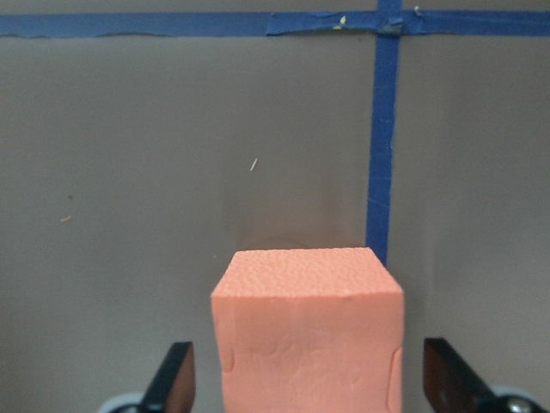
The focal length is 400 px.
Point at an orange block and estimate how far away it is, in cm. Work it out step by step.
Position in the image: (308, 320)
Edges: (215, 330), (402, 330)
Apparent span = 402 − 215 = 187 px
Actual span ≈ 5.7 cm
Depth = focal length × actual span / apparent span = 400 × 5.7 / 187 = 12.2 cm
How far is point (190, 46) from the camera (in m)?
0.170
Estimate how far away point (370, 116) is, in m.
0.171
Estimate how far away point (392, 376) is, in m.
0.121
